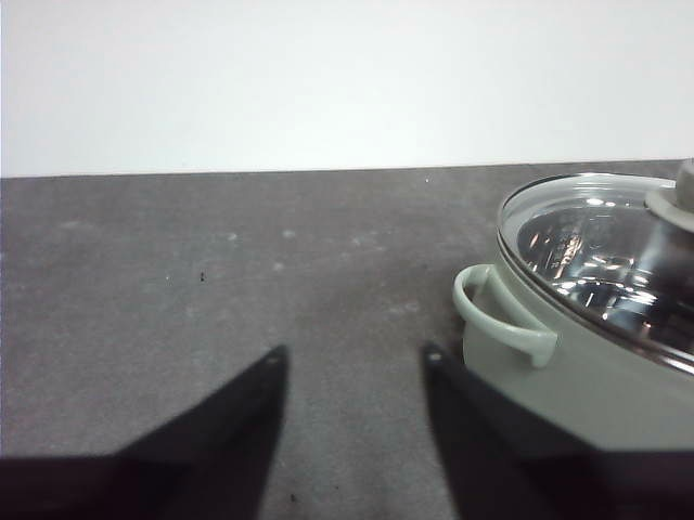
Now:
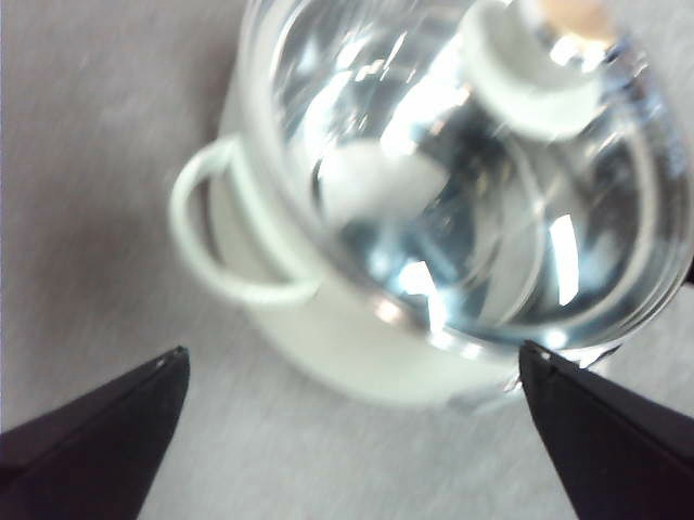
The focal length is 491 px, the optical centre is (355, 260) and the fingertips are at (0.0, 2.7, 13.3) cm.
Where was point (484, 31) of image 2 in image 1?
[667, 201]
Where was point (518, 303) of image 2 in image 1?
out of view
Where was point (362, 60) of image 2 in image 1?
[582, 275]
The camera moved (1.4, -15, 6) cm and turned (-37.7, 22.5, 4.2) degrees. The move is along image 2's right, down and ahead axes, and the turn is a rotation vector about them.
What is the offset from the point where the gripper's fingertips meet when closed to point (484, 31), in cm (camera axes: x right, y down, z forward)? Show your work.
Match in image 1: (667, 201)
Lens distortion: small
Without the rotation = (667, 201) rotated by (37.7, -22.5, -4.2) degrees = (479, -196)
Disparity in y = -196 − 31 = -227 px
Pixels from centre = -196 − 260 = -456 px
Depth = (focal length × move down − pixels from centre × move ahead) / disparity = (491 × (-15) − (-456) × 6) / (-227) = (-7365 − (-2736)) / (-227) = -4629 / (-227) = 20.4 cm
Right of the camera = (x − centre x) × depth / focal length = (484 − 355) × 20.4 / 491 = 5.4 cm
Down from the camera = (y − centre y) × depth / focal length = (31 − 260) × 20.4 / 491 = -9.5 cm
Offset = (right, down, depth) − fingertips = (5.4, -9.5, 20.4) − (0.0, 2.7, 13.3) = (5.4, -12.2, 7.1) cm
Is that point where the fingertips would close? no
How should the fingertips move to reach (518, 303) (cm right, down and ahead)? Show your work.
Match in image 1: out of view, so can't triangulate
Estimated depth ≈ 30.5 cm
Right of the camera = (x − centre x) × depth / focal length = (518 − 355) × 30.5 / 491 = 10.1 cm
Down from the camera = (y − centre y) × depth / focal length = (303 − 260) × 30.5 / 491 = 2.7 cm
Offset = (right, down, depth) − fingertips = (10.1, 2.7, 30.5) − (0.0, 2.7, 13.3) = (10.1, 0.0, 17.2) cm
Is that point where the fingertips would close? no
